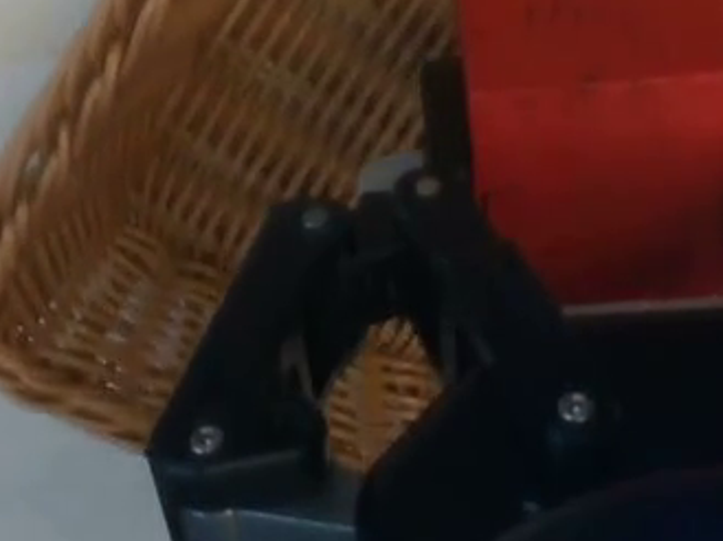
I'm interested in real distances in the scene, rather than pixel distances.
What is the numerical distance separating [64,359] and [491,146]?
180 mm

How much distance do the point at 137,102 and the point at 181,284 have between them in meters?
0.06

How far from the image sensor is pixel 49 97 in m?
0.30

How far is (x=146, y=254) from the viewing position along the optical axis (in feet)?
1.21

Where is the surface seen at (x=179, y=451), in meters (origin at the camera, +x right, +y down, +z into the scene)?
(-0.020, 0.020, 0.151)

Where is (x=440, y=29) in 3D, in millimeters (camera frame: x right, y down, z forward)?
(20, -61, 338)

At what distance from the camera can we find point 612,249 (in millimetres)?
205

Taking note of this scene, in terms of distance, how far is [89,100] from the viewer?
29.6 cm

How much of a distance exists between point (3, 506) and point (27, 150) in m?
0.18

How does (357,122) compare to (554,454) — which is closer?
(554,454)

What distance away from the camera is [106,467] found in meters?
0.44

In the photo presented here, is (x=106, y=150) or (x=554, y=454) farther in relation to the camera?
(x=106, y=150)

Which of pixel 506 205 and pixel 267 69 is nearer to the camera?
pixel 506 205

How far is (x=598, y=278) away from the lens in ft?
0.69

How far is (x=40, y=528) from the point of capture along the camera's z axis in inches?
17.82

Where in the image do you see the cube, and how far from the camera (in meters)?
(609,111), 0.188 meters

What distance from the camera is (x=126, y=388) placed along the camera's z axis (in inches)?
13.65

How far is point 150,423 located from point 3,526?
13.6 centimetres
